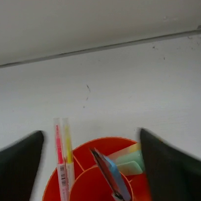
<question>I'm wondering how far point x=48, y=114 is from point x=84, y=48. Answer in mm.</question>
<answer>roughly 218 mm</answer>
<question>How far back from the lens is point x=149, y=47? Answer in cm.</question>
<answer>I'd estimate 45.8 cm.</answer>
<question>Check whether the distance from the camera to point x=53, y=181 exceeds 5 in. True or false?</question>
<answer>true</answer>
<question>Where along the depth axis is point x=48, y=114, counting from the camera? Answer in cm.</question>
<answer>It's 41.2 cm away.</answer>
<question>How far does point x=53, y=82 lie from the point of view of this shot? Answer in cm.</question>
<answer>I'd estimate 46.9 cm.</answer>
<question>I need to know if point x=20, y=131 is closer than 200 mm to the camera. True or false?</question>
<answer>false</answer>
